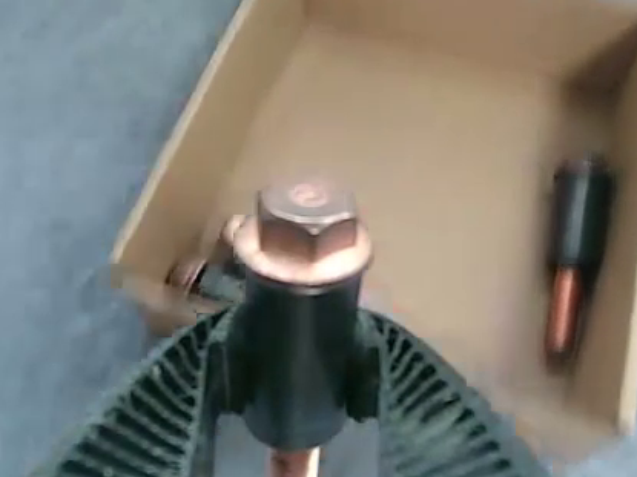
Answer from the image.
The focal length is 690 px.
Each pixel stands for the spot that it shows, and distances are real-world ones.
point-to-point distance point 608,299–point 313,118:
134 mm.
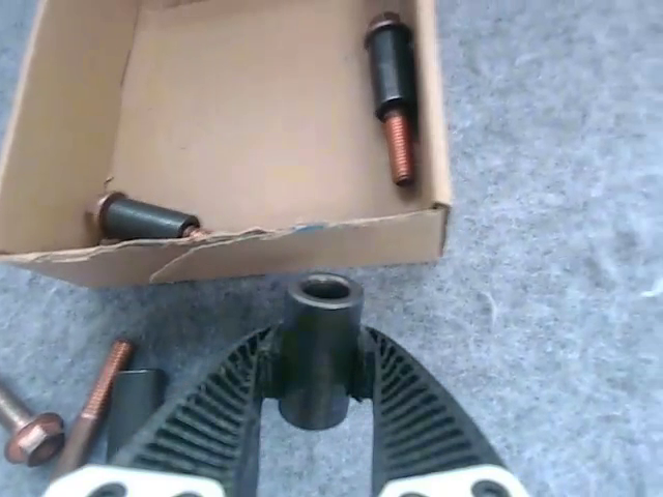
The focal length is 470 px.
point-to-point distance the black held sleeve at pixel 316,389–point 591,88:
165 mm.
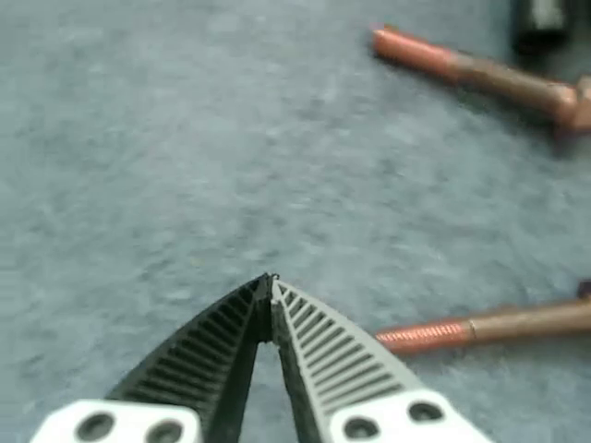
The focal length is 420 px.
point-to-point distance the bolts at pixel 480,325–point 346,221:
52 mm.
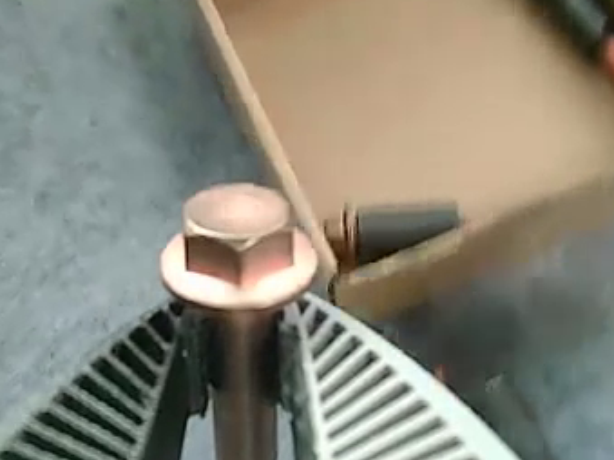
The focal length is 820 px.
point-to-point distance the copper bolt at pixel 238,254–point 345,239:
169 mm.
